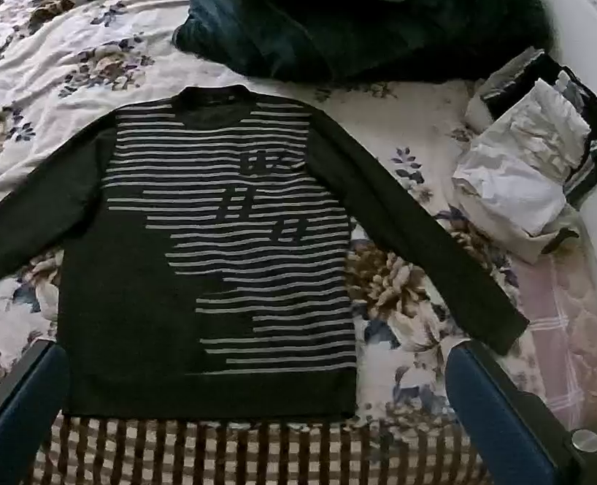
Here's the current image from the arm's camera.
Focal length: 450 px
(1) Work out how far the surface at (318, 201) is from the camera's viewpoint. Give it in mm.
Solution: About 684 millimeters from the camera.
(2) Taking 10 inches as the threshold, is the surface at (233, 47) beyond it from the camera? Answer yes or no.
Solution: yes
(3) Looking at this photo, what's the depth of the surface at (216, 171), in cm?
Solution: 68.8 centimeters from the camera.
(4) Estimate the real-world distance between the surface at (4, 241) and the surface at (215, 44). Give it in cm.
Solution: The distance is about 52.4 centimeters.
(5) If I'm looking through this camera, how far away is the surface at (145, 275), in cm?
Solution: 59.1 centimeters.
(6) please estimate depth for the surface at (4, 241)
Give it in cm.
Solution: Maybe 57.3 centimeters.
